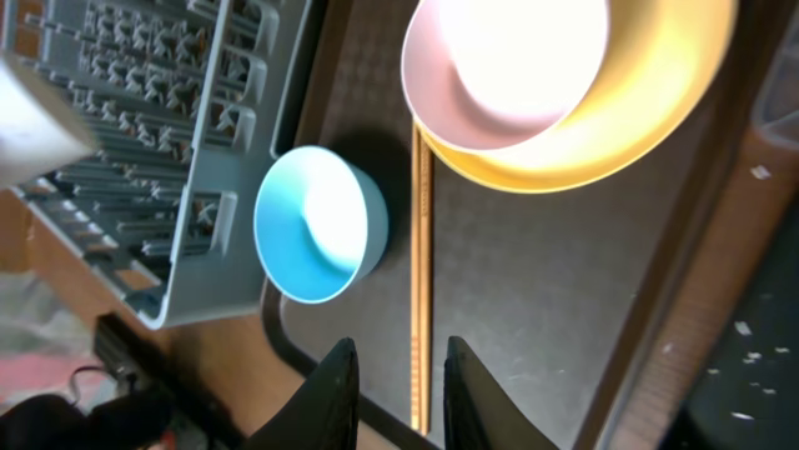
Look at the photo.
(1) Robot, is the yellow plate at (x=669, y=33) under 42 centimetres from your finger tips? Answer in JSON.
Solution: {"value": true}
